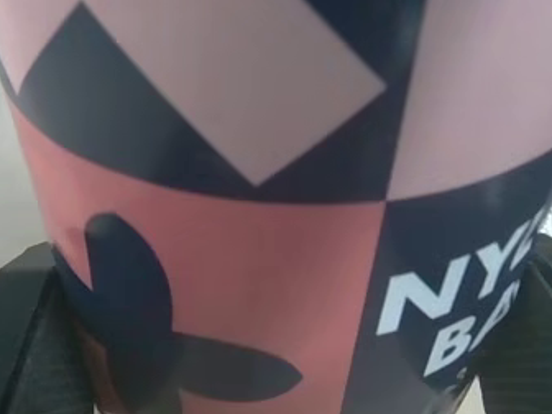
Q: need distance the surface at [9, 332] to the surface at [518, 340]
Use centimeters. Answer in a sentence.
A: A straight line from the surface at [9, 332] to the surface at [518, 340] would be 5.6 centimeters long.
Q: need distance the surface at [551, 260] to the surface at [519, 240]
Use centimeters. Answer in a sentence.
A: A straight line from the surface at [551, 260] to the surface at [519, 240] would be 1.4 centimeters long.
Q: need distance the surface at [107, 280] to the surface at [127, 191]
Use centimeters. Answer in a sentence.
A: A straight line from the surface at [107, 280] to the surface at [127, 191] would be 1.1 centimeters long.
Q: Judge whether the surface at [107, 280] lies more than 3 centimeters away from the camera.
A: yes
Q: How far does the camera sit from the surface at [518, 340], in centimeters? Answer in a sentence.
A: Looking through the camera, the surface at [518, 340] is about 7.5 centimeters away.
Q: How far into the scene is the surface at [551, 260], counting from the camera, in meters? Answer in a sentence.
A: From where the picture was taken, the surface at [551, 260] is about 0.075 meters away.
